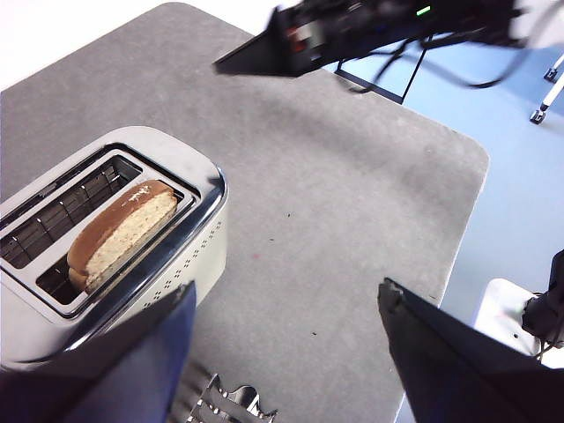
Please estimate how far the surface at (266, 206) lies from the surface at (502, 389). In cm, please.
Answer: I'd say 56 cm.
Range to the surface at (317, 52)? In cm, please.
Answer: Approximately 29 cm.
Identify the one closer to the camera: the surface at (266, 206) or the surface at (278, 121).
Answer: Pretty sure it's the surface at (266, 206).
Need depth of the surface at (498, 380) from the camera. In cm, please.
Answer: I'd estimate 7 cm.
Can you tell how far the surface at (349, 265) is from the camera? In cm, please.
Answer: Estimated at 58 cm.
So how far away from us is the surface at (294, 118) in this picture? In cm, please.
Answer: Roughly 75 cm from the viewpoint.
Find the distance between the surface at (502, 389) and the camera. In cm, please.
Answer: I'd estimate 7 cm.
